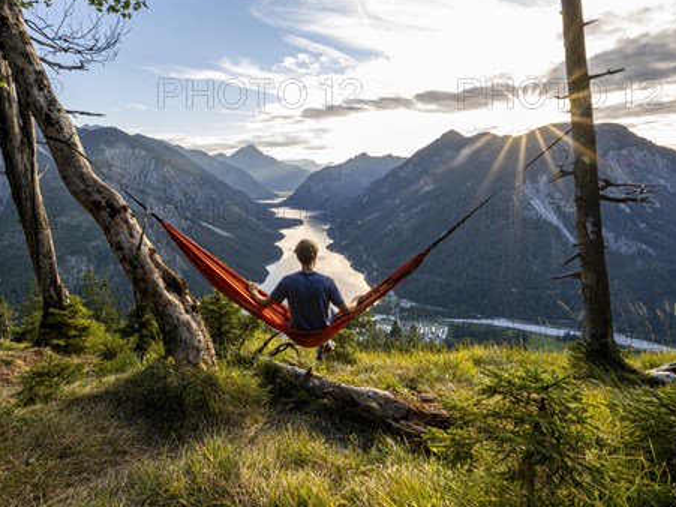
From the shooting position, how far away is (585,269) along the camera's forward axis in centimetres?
625

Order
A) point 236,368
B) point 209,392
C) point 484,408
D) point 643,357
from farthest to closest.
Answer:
1. point 643,357
2. point 236,368
3. point 209,392
4. point 484,408

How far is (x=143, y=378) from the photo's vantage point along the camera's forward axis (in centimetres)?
388

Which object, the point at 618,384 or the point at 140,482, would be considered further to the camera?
the point at 618,384

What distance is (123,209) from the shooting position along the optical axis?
435 cm

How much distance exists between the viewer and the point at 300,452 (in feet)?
9.57

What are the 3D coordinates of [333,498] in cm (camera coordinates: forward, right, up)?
(227, -4, -138)

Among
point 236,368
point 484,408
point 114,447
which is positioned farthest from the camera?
point 236,368

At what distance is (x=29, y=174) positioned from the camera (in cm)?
710

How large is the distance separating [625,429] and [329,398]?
2464 mm

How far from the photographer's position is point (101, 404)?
3650 millimetres

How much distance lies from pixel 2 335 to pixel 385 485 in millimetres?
41714

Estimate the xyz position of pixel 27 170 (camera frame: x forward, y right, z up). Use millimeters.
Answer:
(7101, -5860, 1562)

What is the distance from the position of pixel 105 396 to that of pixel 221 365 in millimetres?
1152

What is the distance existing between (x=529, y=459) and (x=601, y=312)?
209 inches

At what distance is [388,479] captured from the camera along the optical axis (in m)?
2.51

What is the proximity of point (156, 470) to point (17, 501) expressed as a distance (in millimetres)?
822

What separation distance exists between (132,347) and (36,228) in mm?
3021

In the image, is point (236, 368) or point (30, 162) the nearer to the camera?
point (236, 368)

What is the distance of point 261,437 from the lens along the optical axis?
3.28m

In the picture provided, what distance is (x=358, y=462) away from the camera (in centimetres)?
282

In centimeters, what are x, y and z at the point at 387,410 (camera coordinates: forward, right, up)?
(362, 42, -139)

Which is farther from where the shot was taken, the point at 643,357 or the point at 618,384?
the point at 643,357
